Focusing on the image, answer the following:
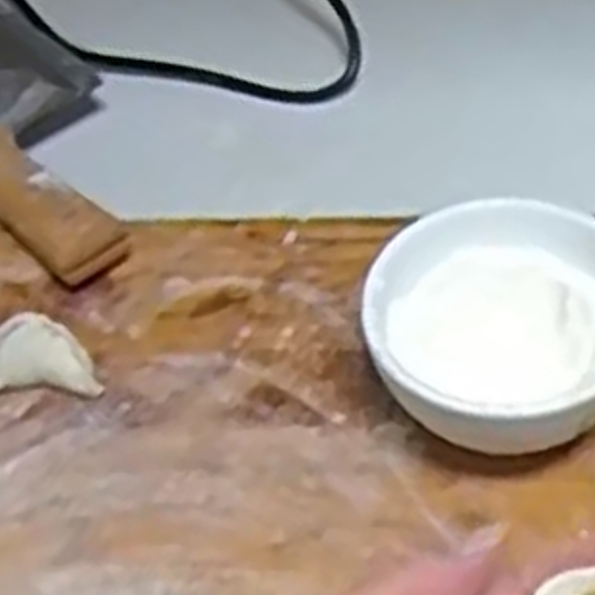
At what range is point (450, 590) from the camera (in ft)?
1.109

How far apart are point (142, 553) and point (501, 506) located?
0.125m

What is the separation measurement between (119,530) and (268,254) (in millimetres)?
137

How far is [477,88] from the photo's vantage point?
0.685 m

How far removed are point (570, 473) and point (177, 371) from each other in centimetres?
15.5

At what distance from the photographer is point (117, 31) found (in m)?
0.816

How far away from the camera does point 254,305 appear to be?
573mm

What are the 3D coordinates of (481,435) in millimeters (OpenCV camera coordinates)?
(61, 46, 479)

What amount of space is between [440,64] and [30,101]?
19.5 centimetres

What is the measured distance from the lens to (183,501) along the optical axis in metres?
0.516

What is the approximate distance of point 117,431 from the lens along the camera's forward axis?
54.3 cm

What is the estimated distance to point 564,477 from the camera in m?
0.502

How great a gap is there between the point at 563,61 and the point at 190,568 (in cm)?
32.1

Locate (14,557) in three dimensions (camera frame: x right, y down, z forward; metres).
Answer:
(-0.099, 0.091, 0.513)

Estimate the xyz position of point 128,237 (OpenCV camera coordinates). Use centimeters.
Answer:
(-6.9, -2.5, 59.4)

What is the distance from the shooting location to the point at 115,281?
1.943ft

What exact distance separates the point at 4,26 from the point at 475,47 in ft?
0.774

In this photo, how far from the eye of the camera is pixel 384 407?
1.739 feet
